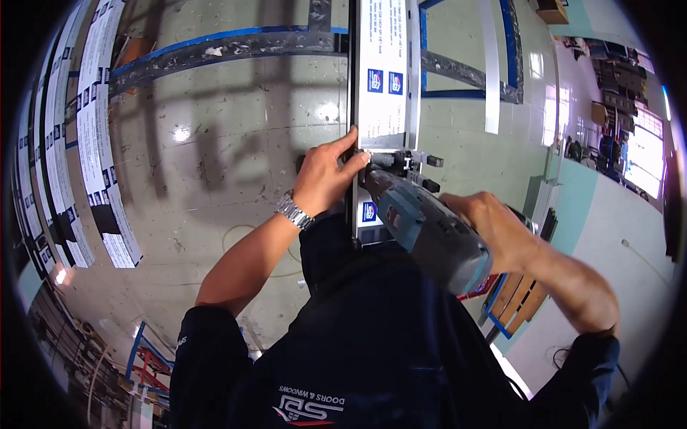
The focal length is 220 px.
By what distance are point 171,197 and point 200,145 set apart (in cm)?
38.9

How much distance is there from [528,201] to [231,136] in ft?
9.913

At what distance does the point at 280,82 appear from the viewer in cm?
97.0

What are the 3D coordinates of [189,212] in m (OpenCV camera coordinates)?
(-0.979, 0.032, 1.111)

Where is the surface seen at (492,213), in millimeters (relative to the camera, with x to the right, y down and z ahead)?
(149, 7, 188)

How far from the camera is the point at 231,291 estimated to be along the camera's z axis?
0.261m

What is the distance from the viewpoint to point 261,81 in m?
0.938

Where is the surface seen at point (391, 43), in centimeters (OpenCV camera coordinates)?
(8.1, -29.4, 30.7)

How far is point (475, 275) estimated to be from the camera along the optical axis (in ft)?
0.450

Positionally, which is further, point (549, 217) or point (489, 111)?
point (549, 217)

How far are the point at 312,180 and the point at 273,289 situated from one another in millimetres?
1493

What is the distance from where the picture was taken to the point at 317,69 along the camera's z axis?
984 mm

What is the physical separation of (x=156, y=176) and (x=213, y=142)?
0.459 meters

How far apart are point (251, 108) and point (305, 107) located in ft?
0.945

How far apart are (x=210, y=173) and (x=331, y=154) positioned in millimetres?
1085

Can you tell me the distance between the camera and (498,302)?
2285 mm

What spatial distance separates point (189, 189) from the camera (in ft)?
3.478

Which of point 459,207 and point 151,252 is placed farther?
point 151,252

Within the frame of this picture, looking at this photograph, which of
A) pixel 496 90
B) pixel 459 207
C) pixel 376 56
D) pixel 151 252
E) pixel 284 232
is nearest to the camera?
pixel 459 207

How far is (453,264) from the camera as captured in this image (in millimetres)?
137

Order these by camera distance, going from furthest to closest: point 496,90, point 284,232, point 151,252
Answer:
point 151,252 > point 496,90 > point 284,232

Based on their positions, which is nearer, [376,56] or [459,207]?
[459,207]

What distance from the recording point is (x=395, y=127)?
37.7 cm
